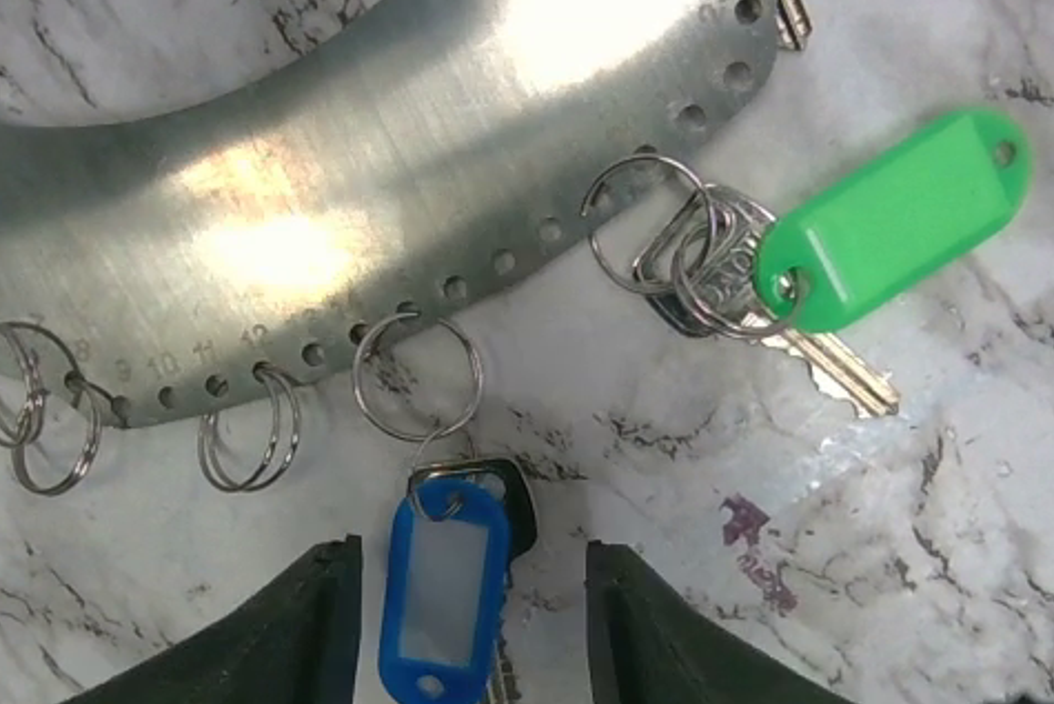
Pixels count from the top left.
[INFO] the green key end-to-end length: 4.9 cm
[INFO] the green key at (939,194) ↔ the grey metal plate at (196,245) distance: 12.9 cm
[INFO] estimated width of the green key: 2.1 cm
